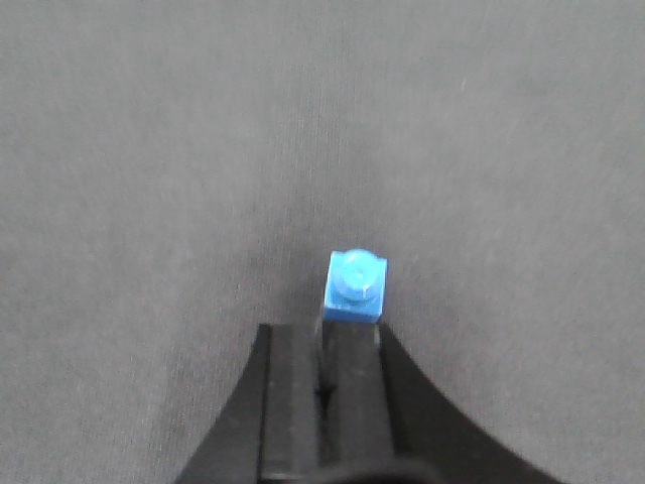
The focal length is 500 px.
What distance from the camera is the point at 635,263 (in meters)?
0.322

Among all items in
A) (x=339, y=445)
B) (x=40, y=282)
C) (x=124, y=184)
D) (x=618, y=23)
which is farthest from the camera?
(x=618, y=23)

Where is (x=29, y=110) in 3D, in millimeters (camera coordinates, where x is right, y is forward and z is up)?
(-207, 355, 81)

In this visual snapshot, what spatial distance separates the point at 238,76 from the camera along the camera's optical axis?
0.368 metres

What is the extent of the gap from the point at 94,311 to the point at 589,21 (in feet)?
1.376

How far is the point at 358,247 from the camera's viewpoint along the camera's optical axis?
0.321 meters

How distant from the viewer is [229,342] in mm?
300

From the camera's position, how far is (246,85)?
365 millimetres

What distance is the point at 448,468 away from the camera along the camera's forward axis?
0.229 feet

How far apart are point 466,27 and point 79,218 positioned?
31.6 cm

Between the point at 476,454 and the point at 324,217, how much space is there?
0.260 metres

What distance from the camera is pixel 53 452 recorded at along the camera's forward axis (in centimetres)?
27.6

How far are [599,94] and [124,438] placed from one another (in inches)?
15.39

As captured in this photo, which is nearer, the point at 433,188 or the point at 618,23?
the point at 433,188

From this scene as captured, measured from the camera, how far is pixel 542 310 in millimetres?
309

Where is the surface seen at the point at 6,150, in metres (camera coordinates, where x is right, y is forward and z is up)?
(-0.216, 0.343, 0.051)

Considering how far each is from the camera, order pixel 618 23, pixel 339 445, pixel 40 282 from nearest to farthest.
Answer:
pixel 339 445 → pixel 40 282 → pixel 618 23

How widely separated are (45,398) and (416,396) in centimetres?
27.2

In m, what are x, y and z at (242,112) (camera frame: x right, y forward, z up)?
(-0.057, 0.357, 0.081)

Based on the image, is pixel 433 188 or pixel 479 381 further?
pixel 433 188

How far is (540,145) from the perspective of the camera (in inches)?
13.87

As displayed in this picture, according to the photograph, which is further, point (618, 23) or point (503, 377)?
point (618, 23)

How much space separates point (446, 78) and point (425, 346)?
199 mm
